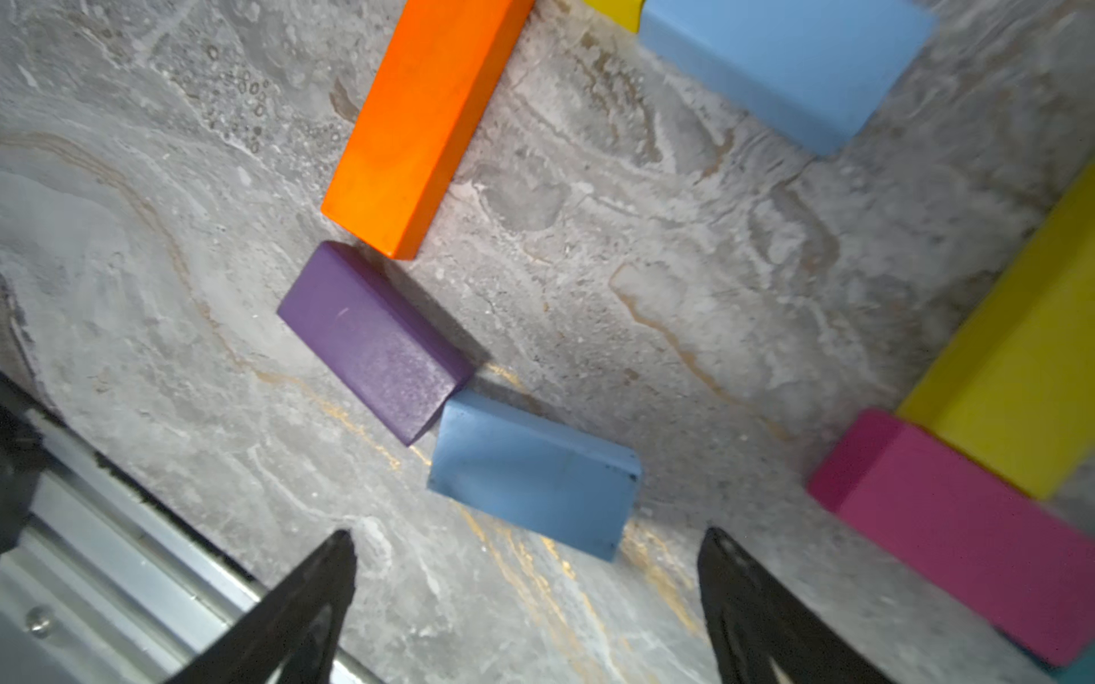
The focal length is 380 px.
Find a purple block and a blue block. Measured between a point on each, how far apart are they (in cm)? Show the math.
Purple block: pixel (373, 341), depth ≈ 11.9 cm
Blue block: pixel (534, 473), depth ≈ 11.3 cm
Offset in the image plane ≈ 6.2 cm
Depth offset = 11.9 - 11.3 = 0.6 cm
Distance = √(offset in the image plane² + depth offset²) = √(6.2² + 0.6²) = 6.2 cm
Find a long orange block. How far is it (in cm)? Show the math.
Pixel: (423, 123)
Edge pixels: (371, 87), (472, 134)
Size in pixels = √((472 - 371)² + (134 - 87)²) = 111 px
Real size ≈ 3.2 cm
Depth = focal length · real size / size in pixels = 380 · 3.2 / 111 = 11.0 cm
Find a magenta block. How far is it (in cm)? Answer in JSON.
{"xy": [961, 534], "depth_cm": 9.4}
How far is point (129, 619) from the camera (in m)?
0.165
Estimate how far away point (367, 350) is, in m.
0.120
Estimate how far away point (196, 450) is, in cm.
15.4
